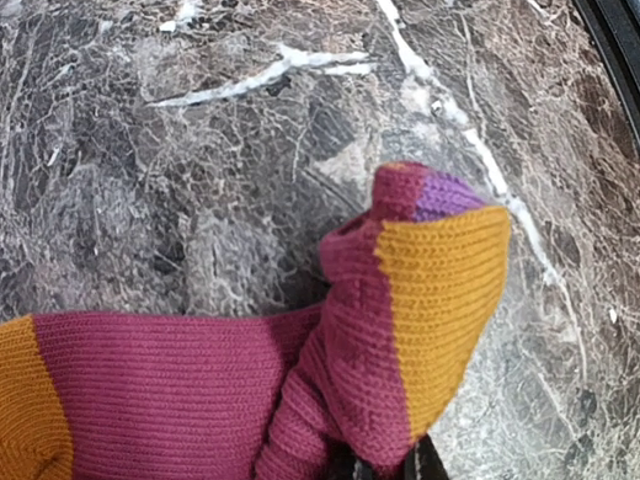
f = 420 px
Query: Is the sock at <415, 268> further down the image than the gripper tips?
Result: no
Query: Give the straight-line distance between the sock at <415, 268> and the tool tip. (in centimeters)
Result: 5.3
